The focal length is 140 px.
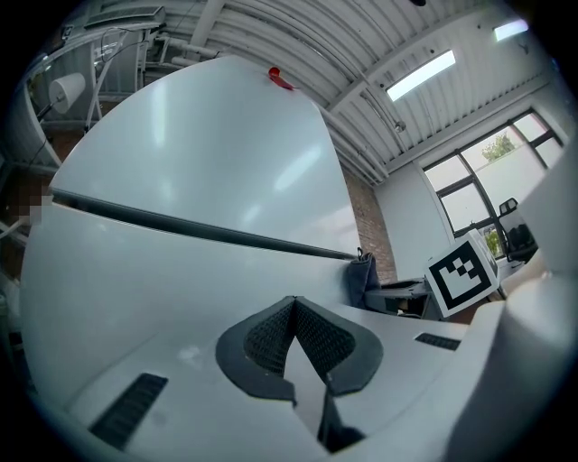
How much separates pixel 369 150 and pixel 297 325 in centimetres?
308.7

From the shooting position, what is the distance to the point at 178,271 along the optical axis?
86 millimetres

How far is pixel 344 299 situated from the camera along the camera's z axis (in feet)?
0.658

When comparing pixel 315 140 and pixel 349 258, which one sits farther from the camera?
pixel 315 140

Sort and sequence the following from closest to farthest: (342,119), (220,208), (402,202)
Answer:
1. (220,208)
2. (342,119)
3. (402,202)

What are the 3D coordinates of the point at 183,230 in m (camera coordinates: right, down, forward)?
(-0.098, 0.000, 0.104)

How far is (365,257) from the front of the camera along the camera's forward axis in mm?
225

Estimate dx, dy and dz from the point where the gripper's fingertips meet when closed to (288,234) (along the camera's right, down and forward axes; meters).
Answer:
(-0.013, -0.049, 0.057)

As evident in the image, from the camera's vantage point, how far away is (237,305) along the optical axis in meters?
0.107

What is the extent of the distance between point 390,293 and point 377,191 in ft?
10.670

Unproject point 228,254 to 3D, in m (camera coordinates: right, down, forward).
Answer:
(-0.058, 0.021, 0.115)

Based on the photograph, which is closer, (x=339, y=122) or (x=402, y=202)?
(x=339, y=122)

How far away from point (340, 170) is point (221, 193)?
1.213 ft

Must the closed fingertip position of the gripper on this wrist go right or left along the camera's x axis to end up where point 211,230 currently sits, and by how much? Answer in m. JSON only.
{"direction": "left", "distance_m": 0.082}

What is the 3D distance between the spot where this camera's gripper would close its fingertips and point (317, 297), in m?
0.069

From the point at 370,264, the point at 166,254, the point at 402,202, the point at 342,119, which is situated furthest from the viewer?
the point at 402,202

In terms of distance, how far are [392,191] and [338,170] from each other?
115.58 inches

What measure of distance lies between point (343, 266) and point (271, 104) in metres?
0.425

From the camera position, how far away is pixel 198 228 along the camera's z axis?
10.8 cm

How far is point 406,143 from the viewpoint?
6.401ft

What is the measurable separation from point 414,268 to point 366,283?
8.829 feet

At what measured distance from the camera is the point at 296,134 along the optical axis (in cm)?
29.2

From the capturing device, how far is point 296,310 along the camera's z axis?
0.098 meters

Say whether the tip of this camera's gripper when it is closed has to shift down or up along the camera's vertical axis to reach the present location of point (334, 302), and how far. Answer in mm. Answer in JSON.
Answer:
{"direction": "down", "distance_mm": 53}

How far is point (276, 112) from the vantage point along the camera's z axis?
0.281 metres

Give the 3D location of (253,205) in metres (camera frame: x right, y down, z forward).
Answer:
(-0.045, -0.028, 0.151)

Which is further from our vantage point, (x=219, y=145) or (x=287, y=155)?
(x=287, y=155)
